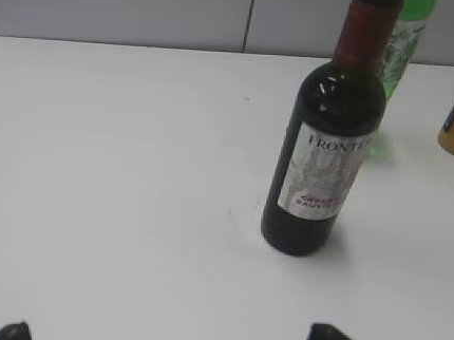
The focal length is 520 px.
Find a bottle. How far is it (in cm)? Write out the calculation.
Location: (339, 108)
Opposite edges: (296, 101), (376, 131)
Span in the image = √((376 − 296)² + (131 − 101)²) = 85 px
Actual span ≈ 5.8 cm
Depth = focal length × actual span ÷ span in the image = 520 × 5.8 ÷ 85 = 35.5 cm
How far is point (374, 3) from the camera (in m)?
0.30
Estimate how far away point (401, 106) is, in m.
0.64
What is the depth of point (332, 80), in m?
0.34
